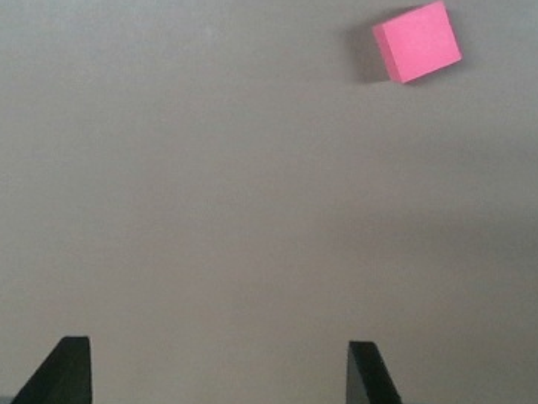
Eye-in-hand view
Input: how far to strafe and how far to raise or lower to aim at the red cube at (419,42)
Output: right by 16 centimetres; up by 15 centimetres
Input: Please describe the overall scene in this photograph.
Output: A single pink block rests on a plain greyish surface, near the upper right of the view. Two dark gripper fingers are visible along the bottom edge, spread apart with nothing between them. The rest of the surface appears empty.
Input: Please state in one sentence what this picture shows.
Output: The picture shows a pink block on a plain greyish surface, viewed from above an open gripper with two dark fingers.
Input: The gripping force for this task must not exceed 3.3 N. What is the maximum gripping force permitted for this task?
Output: 3.3 N
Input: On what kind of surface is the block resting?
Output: A plain greyish surface
